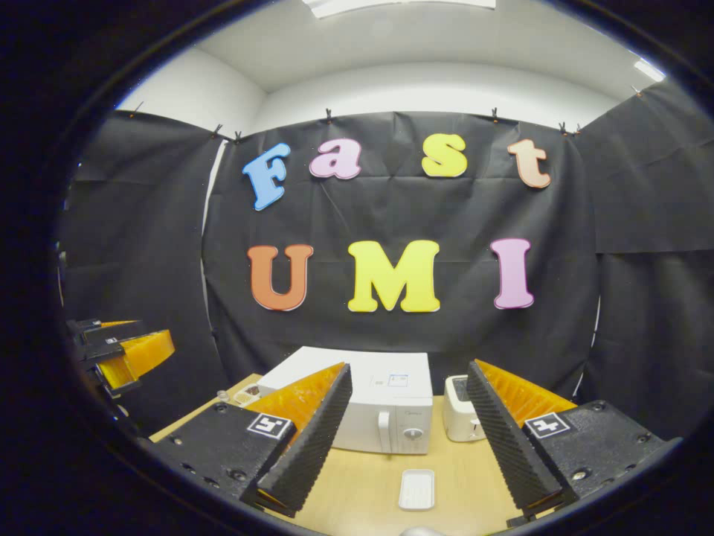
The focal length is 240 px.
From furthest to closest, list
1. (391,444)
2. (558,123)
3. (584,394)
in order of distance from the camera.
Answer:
(558,123)
(584,394)
(391,444)

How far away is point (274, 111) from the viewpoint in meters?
0.98

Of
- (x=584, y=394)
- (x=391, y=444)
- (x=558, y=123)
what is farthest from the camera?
(x=558, y=123)

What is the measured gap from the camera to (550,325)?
70.5 centimetres

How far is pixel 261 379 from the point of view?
515mm

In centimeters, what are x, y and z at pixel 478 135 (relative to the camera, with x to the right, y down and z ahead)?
(51.0, -69.8, 81.7)

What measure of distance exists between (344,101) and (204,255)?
1.11 meters

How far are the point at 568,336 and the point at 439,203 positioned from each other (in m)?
0.86

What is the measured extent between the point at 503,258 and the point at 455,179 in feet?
1.36

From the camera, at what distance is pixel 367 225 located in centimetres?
94.0

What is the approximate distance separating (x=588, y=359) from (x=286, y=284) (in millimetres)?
1435

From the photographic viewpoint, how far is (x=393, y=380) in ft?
1.68

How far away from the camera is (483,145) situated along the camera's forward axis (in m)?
0.81

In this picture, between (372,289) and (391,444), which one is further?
(372,289)

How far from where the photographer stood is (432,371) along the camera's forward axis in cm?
84.5

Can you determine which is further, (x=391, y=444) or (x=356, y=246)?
(x=356, y=246)

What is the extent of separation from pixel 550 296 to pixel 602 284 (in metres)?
0.28

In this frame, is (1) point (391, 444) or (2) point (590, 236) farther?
(2) point (590, 236)

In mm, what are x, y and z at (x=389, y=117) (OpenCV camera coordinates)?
(108, -799, 898)

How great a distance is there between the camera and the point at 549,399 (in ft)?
0.21

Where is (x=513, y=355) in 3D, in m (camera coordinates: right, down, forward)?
(0.617, 0.408, 0.753)

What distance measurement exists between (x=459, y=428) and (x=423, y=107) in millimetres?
1441

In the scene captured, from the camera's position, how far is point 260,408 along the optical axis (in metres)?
0.09
